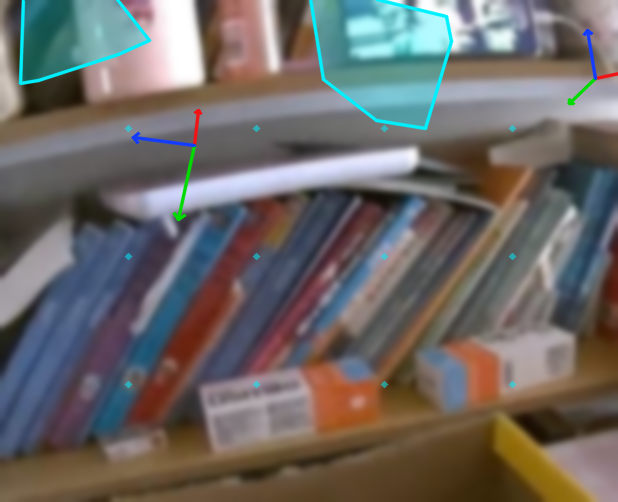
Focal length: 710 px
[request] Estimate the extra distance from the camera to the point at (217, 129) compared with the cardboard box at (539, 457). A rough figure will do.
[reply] 36 cm
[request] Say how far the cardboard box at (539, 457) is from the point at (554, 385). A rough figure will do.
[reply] 27 cm
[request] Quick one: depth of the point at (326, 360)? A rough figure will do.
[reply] 62 cm
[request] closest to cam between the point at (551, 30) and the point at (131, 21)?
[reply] the point at (131, 21)
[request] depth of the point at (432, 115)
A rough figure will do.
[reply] 74 cm
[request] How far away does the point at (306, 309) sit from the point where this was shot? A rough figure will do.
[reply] 61 cm
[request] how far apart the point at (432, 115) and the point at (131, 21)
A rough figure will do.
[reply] 38 cm
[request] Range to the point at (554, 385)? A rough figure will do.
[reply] 61 cm
